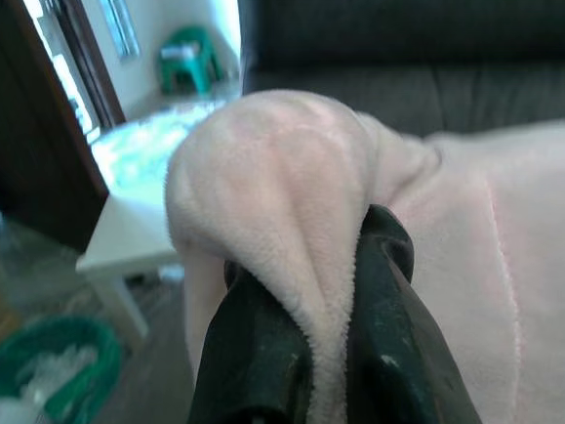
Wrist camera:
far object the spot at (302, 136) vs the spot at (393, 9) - the spot at (393, 9)
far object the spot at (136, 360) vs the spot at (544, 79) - the spot at (544, 79)
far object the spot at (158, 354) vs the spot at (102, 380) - the spot at (102, 380)
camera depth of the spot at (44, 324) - 33.4 inches
